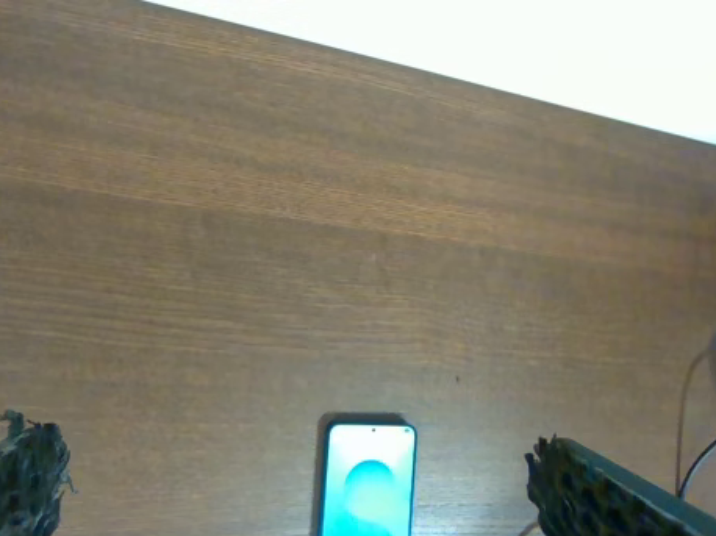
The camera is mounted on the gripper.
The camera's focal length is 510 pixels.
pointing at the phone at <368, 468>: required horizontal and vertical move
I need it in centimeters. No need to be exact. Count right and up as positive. (5, -23)
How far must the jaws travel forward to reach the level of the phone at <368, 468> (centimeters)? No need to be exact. 22
